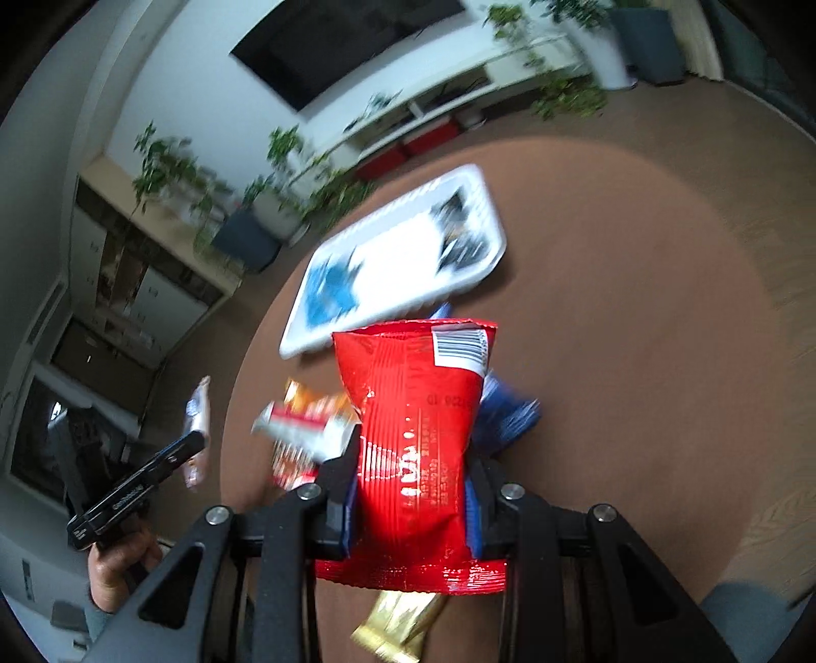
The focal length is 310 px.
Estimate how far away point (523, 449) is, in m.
0.179
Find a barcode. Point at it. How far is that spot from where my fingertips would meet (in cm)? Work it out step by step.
Where the fingertips would meet: at (410, 440), depth ≈ 12.9 cm
Barcode: at (457, 348), depth ≈ 10.8 cm
Forward = object depth - fingertip depth = 10.8 - 12.9 = -2.1 cm
Right of the fingertips ≈ 1.6 cm
Down from the fingertips ≈ -3.8 cm
Total distance = √(forward² + right² + down²) = √((-2.1)² + 1.6² + (-3.8)²) = 4.6 cm
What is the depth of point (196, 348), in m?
2.852
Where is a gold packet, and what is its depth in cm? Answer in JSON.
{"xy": [401, 617], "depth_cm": 14.5}
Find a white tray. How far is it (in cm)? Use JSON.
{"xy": [398, 243], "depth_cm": 38.3}
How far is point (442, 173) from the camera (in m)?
0.426
